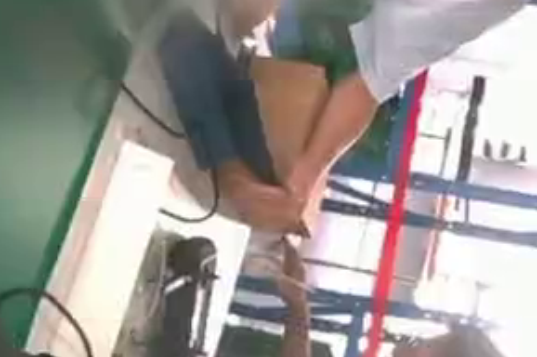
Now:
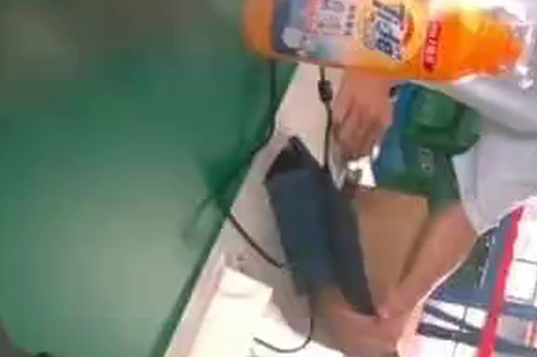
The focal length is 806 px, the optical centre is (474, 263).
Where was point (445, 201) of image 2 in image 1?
[343, 71]
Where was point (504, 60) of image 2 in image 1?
out of view
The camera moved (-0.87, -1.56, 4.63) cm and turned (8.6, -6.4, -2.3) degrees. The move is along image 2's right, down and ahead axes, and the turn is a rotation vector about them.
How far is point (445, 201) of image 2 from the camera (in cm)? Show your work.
Same point in image 1: (343, 71)
Lens distortion: small
Without the rotation = (343, 71) rotated by (-8.6, 6.4, 2.3) degrees = (441, 194)
Disparity in y = 194 - 201 = -7 px, too small to triangulate
Depth by eye ≈ 124.2 cm
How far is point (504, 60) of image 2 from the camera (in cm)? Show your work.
Same point in image 1: out of view, so can't triangulate
Depth by eye ≈ 74.2 cm
